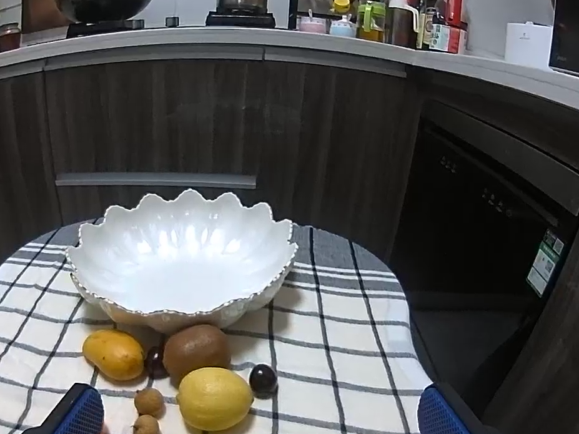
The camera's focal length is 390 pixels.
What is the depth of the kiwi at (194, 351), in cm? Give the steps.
Physical size ~ 6.2 cm
Opposite edges: (163, 361), (227, 342)
Size in pixels = sqrt((227 - 163)**2 + (361 - 342)**2) = 67 px
Distance = focal length * physical size / size in pixels = 390 * 6.2 / 67 = 36.1 cm
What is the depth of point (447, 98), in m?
0.685
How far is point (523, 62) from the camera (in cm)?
66.9
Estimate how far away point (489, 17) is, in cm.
72.7
